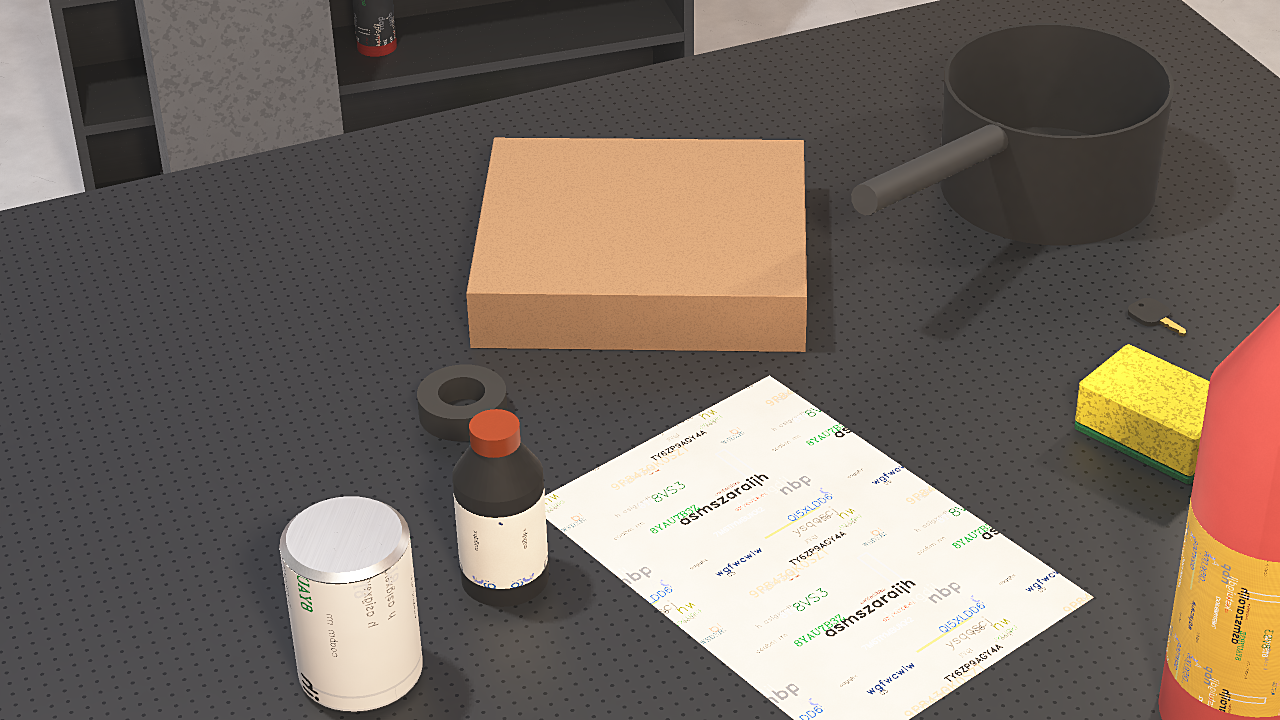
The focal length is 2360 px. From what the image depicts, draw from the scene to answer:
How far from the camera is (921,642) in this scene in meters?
1.423

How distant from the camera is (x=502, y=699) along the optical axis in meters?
1.391

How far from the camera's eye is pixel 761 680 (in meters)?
1.400

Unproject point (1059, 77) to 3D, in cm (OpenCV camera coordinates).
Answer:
(33.0, -22.2, 185.6)

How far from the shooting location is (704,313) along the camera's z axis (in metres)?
1.641

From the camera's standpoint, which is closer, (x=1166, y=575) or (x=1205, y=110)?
(x=1166, y=575)

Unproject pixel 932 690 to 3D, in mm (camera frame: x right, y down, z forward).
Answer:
(172, 195, 1390)

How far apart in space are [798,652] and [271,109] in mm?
1644

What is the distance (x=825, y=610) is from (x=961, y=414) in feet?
0.715

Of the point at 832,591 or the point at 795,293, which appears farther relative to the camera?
the point at 795,293

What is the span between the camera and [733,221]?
1703mm

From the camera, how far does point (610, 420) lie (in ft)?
5.250

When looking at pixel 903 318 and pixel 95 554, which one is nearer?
pixel 95 554

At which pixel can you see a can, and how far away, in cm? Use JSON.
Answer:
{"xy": [352, 603], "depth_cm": 132.8}

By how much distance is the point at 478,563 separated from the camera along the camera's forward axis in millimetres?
1438

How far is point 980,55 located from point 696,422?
426 mm

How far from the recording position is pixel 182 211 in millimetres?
1816

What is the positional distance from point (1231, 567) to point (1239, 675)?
0.075 meters

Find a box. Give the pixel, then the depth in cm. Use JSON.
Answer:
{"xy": [641, 246], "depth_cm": 168.0}
